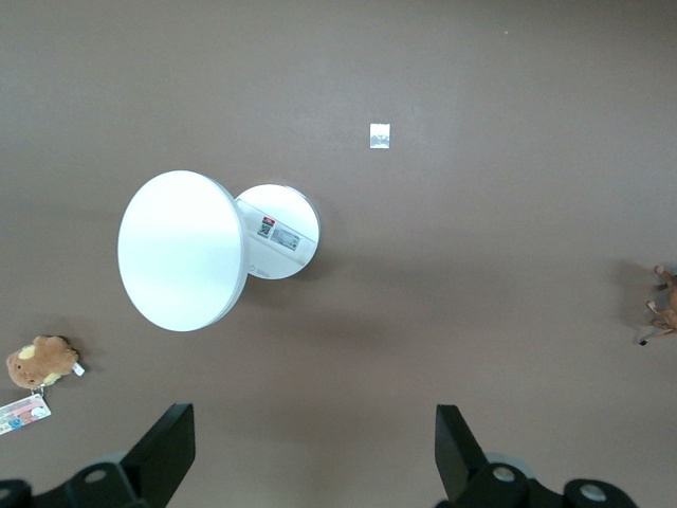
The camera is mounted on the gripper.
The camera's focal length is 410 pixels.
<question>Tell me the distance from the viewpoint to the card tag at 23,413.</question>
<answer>58.4 centimeters.</answer>
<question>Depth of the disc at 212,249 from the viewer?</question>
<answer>28.3 centimeters.</answer>
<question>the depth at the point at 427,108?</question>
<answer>50.7 centimeters.</answer>
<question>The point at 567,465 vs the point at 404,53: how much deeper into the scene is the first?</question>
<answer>10.0 centimeters.</answer>
